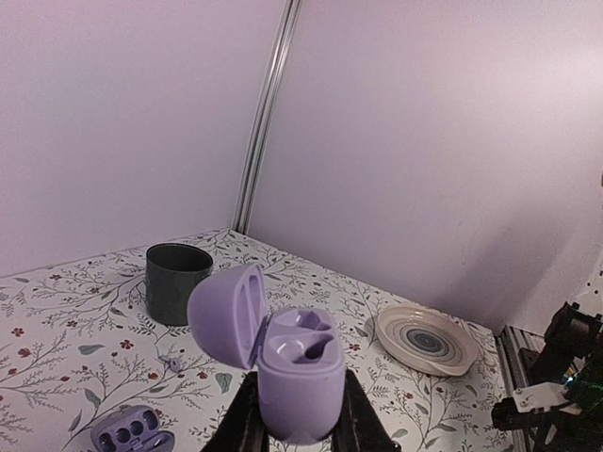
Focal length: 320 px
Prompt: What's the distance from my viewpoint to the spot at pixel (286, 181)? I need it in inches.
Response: I'd estimate 32.0 inches.

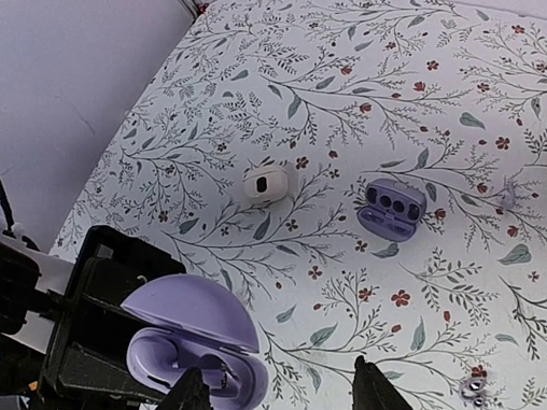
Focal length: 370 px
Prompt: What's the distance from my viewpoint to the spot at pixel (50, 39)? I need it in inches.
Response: I'd estimate 20.8 inches.

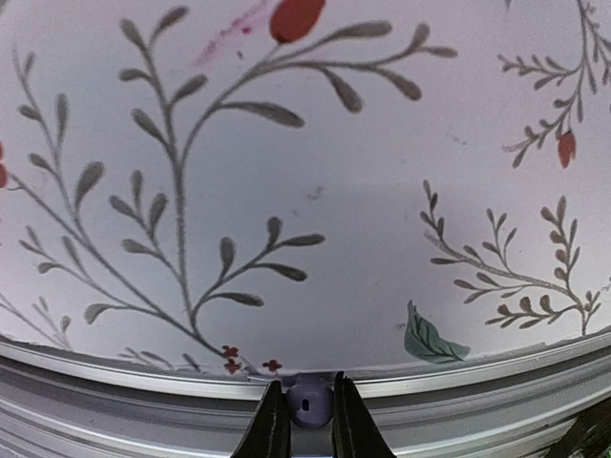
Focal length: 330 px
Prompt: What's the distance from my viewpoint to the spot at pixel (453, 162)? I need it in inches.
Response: I'd estimate 2.2 inches.

